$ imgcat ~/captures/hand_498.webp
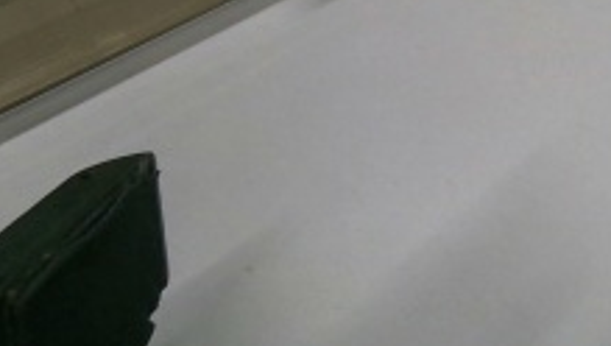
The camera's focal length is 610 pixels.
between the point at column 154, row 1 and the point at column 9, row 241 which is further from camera The point at column 154, row 1.
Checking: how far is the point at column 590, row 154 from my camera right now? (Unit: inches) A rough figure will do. 5 inches.
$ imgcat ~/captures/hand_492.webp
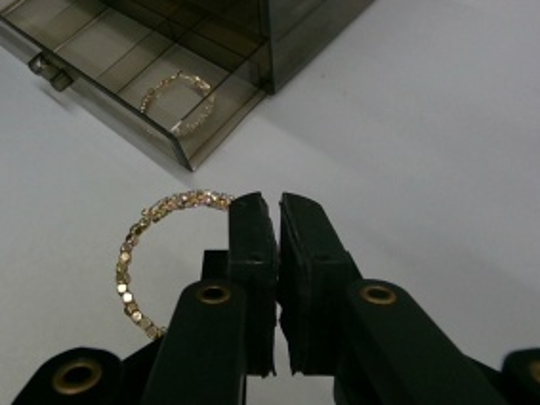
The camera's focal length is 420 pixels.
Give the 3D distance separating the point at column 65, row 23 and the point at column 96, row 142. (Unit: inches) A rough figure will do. 5 inches.
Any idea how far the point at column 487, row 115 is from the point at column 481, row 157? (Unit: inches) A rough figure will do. 1 inch.
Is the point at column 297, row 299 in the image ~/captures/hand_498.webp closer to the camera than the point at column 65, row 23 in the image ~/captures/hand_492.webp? Yes.
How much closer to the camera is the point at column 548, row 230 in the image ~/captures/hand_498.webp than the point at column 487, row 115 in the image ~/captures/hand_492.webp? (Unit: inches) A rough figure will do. 4 inches.
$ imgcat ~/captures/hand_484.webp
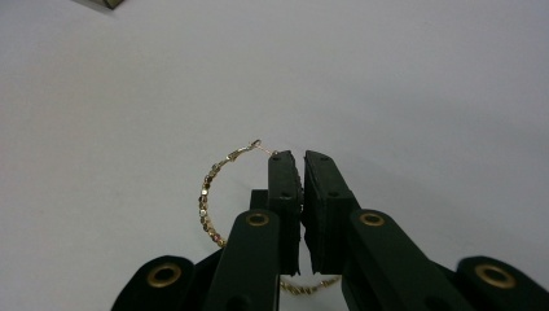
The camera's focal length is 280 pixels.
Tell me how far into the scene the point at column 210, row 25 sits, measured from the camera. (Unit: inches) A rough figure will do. 9 inches.
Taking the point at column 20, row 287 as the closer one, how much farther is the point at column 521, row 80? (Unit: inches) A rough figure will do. 1 inch.
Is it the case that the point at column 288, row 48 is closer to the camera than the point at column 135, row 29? Yes.
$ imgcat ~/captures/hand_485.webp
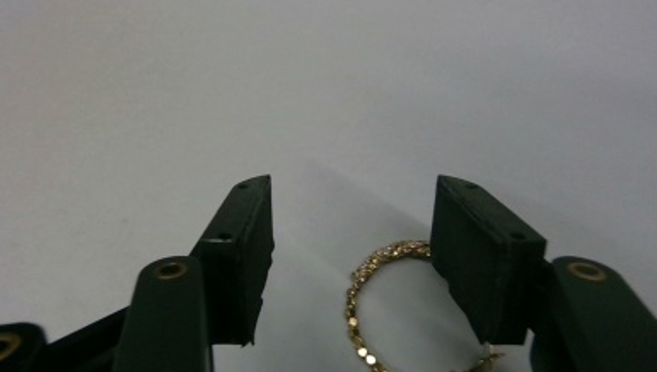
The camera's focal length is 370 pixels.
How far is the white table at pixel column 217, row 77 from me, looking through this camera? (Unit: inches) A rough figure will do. 7 inches.
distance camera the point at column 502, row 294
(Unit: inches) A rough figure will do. 3 inches.
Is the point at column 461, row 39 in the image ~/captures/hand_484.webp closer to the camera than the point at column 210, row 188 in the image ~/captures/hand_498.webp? No.
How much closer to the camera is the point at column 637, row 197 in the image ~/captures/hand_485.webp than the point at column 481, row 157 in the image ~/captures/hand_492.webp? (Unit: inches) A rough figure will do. 3 inches.
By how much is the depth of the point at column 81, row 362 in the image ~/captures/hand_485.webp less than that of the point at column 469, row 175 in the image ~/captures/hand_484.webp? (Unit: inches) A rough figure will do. 3 inches.
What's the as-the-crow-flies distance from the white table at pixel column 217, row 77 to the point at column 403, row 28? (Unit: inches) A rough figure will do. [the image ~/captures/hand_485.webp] 3 inches.
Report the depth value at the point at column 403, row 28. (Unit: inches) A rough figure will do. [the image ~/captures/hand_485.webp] 7 inches.
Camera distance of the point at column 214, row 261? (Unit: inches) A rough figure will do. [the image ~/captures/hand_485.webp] 3 inches.
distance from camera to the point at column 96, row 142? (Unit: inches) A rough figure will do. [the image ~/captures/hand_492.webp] 9 inches.
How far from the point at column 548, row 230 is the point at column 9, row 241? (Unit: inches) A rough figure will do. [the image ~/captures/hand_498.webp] 4 inches.
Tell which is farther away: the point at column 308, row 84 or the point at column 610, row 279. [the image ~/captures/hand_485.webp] The point at column 308, row 84.
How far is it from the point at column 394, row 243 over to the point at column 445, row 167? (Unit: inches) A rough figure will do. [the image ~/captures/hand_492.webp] 2 inches.
